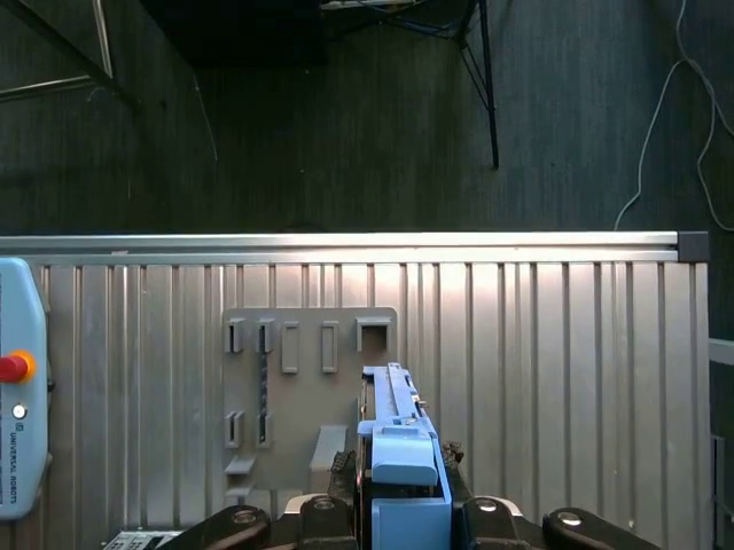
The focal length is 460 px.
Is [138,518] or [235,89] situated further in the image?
[235,89]

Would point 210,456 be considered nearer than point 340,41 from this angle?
Yes

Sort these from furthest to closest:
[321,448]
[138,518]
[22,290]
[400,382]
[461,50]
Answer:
[461,50]
[138,518]
[22,290]
[321,448]
[400,382]

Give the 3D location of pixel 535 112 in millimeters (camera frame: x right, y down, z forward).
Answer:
(521, -521, 1401)

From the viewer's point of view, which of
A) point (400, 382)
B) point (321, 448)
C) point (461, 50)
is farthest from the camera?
point (461, 50)

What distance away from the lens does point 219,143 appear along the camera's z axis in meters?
1.393

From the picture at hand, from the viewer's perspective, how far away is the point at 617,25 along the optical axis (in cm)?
141.4

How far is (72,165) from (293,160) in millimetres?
684

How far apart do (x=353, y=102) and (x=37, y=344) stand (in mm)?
1134

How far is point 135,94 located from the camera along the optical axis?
1.395 metres

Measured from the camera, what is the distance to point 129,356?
1.804 feet

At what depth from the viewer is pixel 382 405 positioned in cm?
18.8

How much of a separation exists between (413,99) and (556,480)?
117.2 cm

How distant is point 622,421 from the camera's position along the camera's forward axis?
55.2 cm

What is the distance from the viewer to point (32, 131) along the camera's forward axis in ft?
4.564

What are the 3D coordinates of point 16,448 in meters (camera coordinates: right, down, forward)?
(-0.395, 0.190, 0.506)

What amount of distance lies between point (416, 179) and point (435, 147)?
4.53 inches

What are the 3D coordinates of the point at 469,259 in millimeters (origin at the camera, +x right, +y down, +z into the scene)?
(125, -26, 555)

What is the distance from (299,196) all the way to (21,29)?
101.0 centimetres

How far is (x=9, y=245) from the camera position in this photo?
0.547m

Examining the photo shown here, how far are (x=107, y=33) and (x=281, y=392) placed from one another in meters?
1.292

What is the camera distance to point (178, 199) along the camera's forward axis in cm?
138.8

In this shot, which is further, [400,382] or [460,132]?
[460,132]
